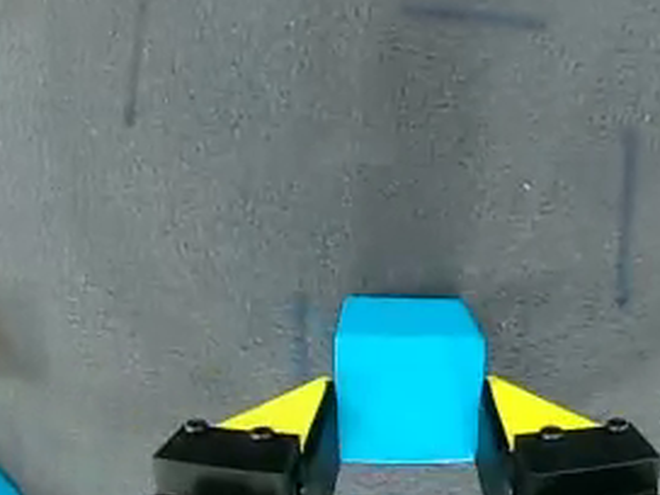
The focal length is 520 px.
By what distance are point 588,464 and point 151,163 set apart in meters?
0.117

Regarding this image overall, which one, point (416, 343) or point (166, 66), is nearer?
point (416, 343)

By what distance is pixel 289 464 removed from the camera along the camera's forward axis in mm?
72

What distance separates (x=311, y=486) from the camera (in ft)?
0.266

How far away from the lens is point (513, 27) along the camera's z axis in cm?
11.1

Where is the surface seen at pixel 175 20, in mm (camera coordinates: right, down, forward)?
(-42, -57, 120)

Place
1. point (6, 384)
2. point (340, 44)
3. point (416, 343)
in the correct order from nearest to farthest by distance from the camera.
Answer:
point (416, 343) < point (340, 44) < point (6, 384)

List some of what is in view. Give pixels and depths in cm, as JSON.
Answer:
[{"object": "light blue cube", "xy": [411, 372], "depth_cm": 9.6}]

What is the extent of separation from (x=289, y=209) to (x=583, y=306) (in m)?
0.079

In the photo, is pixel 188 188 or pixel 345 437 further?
pixel 188 188

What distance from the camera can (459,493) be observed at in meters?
0.135

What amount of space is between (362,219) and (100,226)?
7.2cm

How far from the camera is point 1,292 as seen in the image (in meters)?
0.140

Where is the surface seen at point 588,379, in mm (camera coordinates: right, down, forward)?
(69, 38, 125)

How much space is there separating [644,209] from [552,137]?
0.033 meters

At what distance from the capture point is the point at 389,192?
0.400 feet

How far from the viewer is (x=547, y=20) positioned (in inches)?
4.33

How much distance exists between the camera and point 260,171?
0.407 ft
